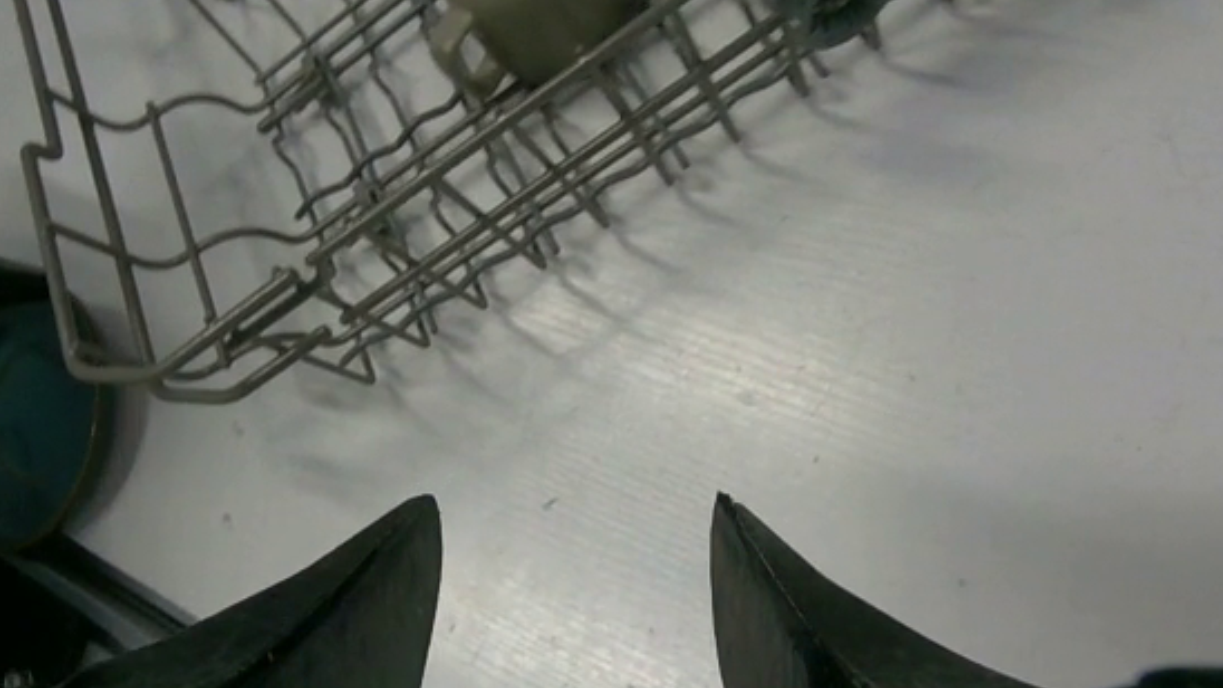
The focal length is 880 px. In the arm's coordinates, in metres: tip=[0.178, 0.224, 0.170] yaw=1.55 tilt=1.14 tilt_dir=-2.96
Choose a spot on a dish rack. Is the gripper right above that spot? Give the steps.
Dish rack: at (409, 188)
Where the gripper would land: (785, 568)
Offset right in the picture: about -0.105 m
Offset up in the picture: about 0.123 m
Picture right, in the arm's axes = (cos(yaw), sin(yaw)) = (cos(1.55), sin(1.55)) = (0.021, 1.000)
Picture up, in the arm's axes = (-sin(yaw), cos(yaw)) = (-1.000, 0.021)
Move = offset right * picture right + offset up * picture up = -0.105 * (0.021, 1.000) + 0.123 * (-1.000, 0.021) = (-0.125, -0.102) m
New position = tip + move = (0.178, 0.224) + (-0.125, -0.102) = (0.053, 0.122) m
Length of the move = sqrt((-0.125)^2 + (-0.102)^2) = 0.161 m
Lined up (within 0.02 m)? 0.161 >= 0.02, so no
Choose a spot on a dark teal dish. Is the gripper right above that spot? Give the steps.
Dark teal dish: at (16, 430)
Where the gripper would land: (785, 568)
Offset right in the picture: about -0.395 m
Offset up in the picture: about 0.075 m
Picture right, in the arm's axes = (cos(yaw), sin(yaw)) = (cos(1.55), sin(1.55)) = (0.021, 1.000)
Picture up, in the arm's axes = (-sin(yaw), cos(yaw)) = (-1.000, 0.021)
Move = offset right * picture right + offset up * picture up = -0.395 * (0.021, 1.000) + 0.075 * (-1.000, 0.021) = (-0.083, -0.393) m
New position = tip + move = (0.178, 0.224) + (-0.083, -0.393) = (0.095, -0.169) m
Length of the move = sqrt((-0.083)^2 + (-0.393)^2) = 0.402 m
Lined up (within 0.02 m)? 0.402 >= 0.02, so no
